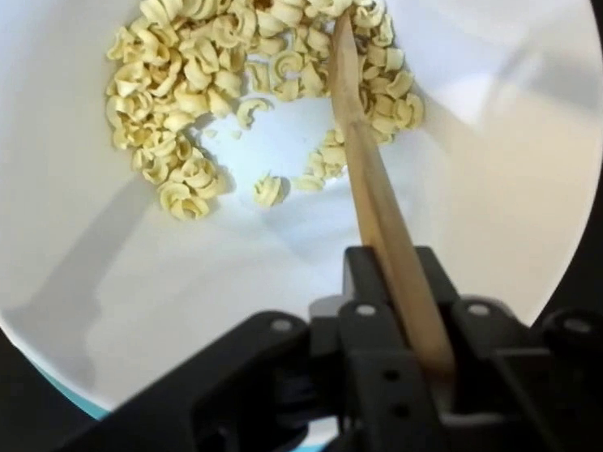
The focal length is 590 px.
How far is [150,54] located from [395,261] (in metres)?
0.170

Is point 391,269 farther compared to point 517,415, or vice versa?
point 391,269

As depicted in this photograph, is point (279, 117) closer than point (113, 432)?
No

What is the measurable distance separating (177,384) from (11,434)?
49.7cm

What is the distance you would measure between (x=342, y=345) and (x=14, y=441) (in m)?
0.505

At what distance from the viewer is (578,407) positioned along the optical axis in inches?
3.51

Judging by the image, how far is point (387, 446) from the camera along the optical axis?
0.082m

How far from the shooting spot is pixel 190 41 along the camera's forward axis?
27.1cm

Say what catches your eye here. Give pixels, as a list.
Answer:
- bowl among pale curled pasta (169, 95)
- wooden spoon (367, 169)

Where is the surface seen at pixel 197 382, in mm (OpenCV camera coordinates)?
(-18, 27, 101)

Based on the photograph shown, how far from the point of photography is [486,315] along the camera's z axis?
0.128m

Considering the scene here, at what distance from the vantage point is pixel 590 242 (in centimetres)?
44.3

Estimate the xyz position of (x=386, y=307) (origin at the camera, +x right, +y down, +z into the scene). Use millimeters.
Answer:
(18, 18, 128)

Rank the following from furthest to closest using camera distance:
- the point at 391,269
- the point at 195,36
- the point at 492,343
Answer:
the point at 195,36 > the point at 391,269 > the point at 492,343

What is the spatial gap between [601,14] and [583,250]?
16.6 cm

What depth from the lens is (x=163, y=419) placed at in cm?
9.2

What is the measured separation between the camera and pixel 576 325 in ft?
0.394

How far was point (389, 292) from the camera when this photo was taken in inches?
5.58
